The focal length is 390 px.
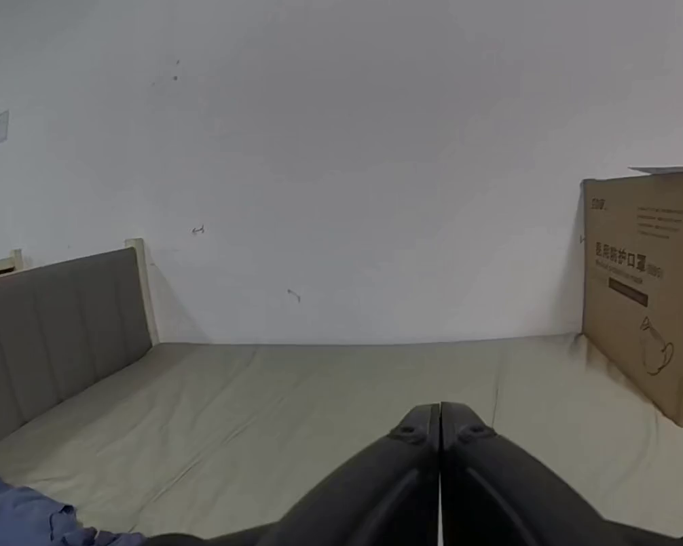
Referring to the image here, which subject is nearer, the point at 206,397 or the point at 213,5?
the point at 206,397

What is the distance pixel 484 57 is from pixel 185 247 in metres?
1.16

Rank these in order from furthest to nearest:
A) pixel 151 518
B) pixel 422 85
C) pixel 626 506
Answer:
pixel 422 85 > pixel 151 518 > pixel 626 506

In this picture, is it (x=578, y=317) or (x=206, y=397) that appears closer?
(x=206, y=397)

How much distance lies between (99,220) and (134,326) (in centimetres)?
46.8

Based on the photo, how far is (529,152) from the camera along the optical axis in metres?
1.01

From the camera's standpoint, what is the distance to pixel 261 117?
1167 millimetres

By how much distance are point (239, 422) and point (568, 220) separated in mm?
1061

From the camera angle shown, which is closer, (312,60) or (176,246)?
(312,60)

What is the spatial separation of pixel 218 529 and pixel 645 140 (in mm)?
1461

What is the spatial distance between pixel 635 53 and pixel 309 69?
1.07 m

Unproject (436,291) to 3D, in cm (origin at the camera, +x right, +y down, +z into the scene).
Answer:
(28.6, 5.9, 114.8)

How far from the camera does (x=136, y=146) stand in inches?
50.67

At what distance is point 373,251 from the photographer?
1.17 meters

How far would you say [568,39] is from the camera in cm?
90.0

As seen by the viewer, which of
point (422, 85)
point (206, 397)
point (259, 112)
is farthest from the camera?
point (259, 112)

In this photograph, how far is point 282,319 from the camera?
4.175ft

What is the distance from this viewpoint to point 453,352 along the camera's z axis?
3.486 feet

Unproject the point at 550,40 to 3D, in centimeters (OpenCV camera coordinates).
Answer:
(60.9, -72.9, 91.7)

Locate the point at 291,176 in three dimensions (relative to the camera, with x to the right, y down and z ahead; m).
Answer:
(-0.162, -0.295, 1.181)

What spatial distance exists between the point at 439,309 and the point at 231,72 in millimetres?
1035

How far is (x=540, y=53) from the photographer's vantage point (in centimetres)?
93.6

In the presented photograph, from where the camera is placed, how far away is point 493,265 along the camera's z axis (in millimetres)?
1097
